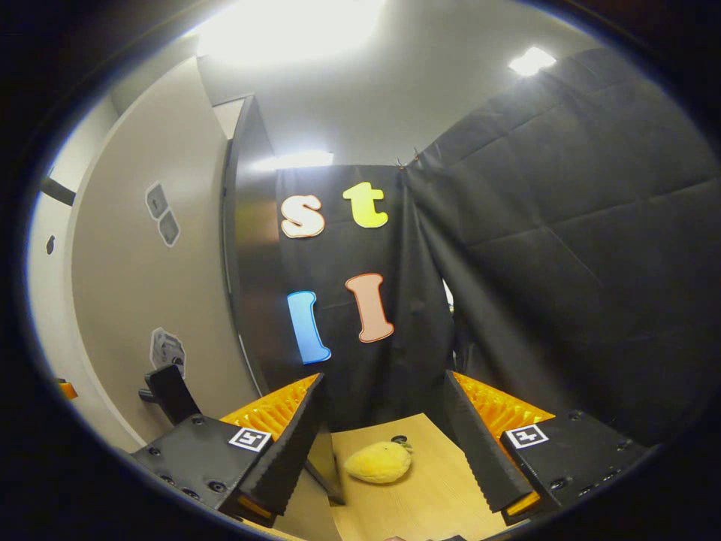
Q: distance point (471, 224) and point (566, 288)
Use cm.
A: Somewhere around 43.3 centimetres.
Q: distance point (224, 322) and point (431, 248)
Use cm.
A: Somewhere around 93.2 centimetres.
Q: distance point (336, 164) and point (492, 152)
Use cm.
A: Somewhere around 82.7 centimetres.
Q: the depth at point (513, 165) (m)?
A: It's about 0.551 metres away.
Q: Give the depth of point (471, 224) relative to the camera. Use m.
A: Maybe 0.782 metres.
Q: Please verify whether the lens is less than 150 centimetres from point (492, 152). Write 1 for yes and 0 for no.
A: 1
